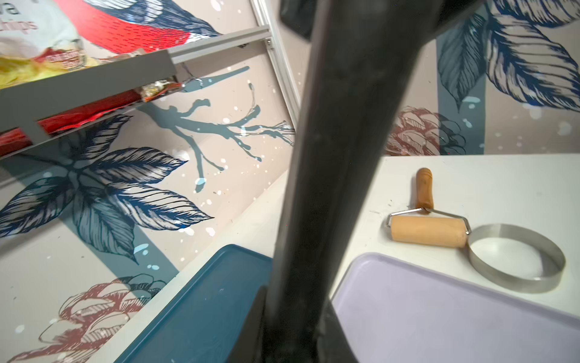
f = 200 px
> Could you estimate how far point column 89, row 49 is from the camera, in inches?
about 15.3 inches
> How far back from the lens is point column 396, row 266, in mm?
about 311 millimeters
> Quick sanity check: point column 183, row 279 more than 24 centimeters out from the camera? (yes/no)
yes
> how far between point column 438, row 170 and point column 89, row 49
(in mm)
about 750 millimeters
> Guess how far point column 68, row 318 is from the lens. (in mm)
about 375 millimeters
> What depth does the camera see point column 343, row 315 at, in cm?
about 28.2 centimeters
